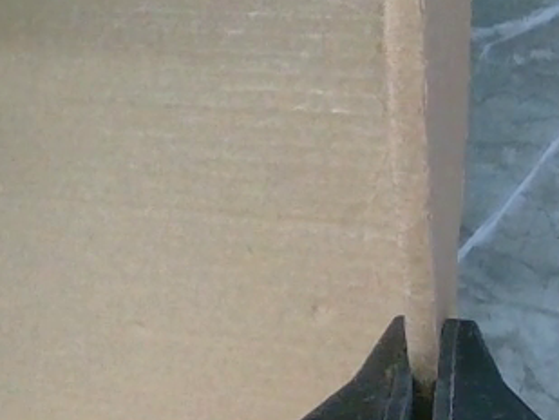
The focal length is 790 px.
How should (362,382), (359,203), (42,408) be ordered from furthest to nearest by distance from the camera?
1. (42,408)
2. (359,203)
3. (362,382)

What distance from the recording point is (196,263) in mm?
205

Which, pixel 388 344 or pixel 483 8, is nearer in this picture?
pixel 388 344

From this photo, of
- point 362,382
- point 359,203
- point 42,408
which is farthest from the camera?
point 42,408

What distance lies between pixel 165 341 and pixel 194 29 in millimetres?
78

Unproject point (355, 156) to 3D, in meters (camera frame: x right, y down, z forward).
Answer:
(0.018, -0.012, 0.183)

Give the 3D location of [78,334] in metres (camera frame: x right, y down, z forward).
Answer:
(-0.050, 0.032, 0.221)

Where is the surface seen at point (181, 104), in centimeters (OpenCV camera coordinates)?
(-2.2, -2.5, 20.0)

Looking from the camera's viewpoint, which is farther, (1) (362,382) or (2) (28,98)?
(2) (28,98)

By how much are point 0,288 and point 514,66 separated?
15.0 cm

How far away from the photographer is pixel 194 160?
0.659 feet

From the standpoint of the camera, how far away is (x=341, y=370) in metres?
0.192

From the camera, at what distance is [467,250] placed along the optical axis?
0.701 ft

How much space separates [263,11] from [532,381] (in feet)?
0.388

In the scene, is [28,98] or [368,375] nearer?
[368,375]

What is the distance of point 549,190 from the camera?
20.6 centimetres

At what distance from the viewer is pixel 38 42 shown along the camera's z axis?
213 millimetres

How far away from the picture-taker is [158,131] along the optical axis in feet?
0.667

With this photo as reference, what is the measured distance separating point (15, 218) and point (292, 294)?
7.7 cm

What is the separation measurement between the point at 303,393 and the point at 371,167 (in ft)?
0.196

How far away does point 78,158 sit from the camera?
213 mm

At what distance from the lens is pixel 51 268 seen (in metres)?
0.221

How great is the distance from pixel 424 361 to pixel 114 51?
12.6 cm
